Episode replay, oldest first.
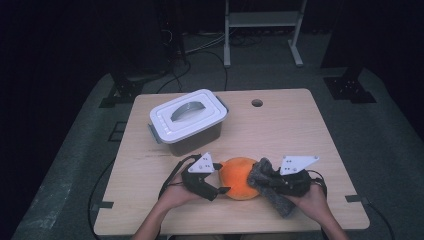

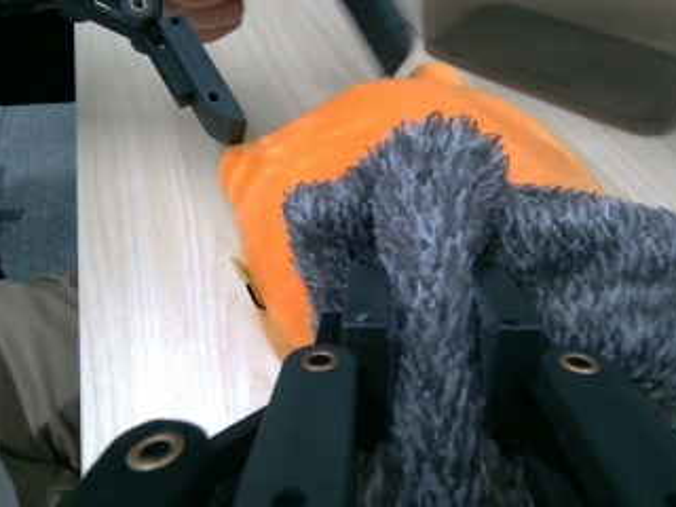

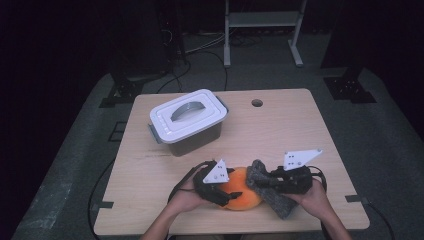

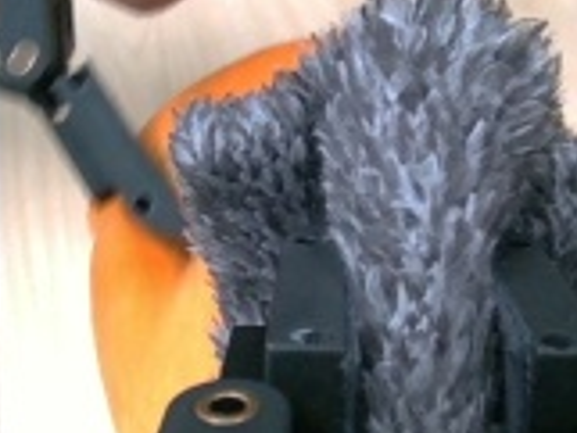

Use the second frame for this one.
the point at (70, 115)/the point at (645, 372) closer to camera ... the point at (645, 372)
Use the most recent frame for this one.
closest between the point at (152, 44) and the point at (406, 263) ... the point at (406, 263)
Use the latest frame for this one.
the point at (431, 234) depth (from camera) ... 8 cm
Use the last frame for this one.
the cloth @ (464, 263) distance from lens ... 8 cm
